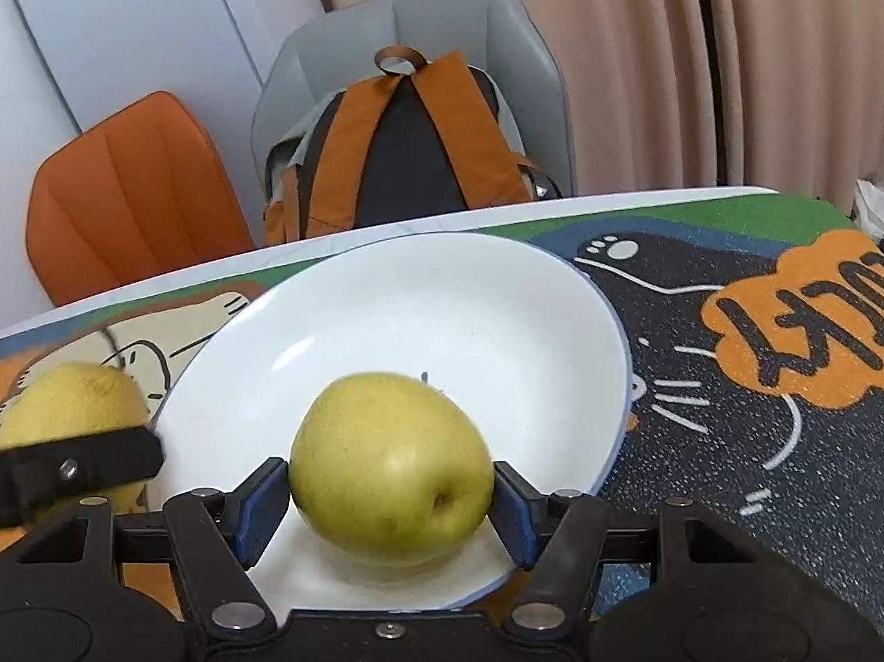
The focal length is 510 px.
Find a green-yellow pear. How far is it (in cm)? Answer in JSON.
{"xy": [392, 469], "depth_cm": 11.3}
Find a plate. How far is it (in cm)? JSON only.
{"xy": [498, 322], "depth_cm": 23.1}
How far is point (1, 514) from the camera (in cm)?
8.9
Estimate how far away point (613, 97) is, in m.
1.149
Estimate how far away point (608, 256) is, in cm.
26.9
